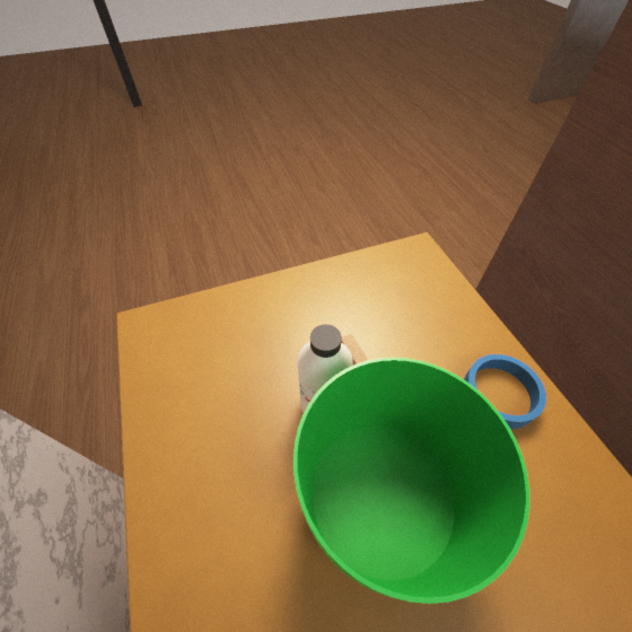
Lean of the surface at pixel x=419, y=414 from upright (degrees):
6 deg
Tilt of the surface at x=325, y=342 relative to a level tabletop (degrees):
0 deg
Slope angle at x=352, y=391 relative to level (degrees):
87 deg
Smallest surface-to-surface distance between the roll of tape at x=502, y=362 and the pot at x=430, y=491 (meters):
0.076 m
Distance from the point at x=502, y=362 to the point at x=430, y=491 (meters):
0.196 m
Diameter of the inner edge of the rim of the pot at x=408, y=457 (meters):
0.172 m
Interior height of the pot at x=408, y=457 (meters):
0.137 m
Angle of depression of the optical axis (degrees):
53 deg
